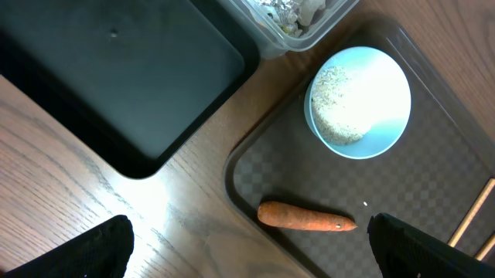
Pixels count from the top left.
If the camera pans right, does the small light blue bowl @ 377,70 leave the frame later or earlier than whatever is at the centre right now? later
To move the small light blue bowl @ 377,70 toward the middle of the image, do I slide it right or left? left
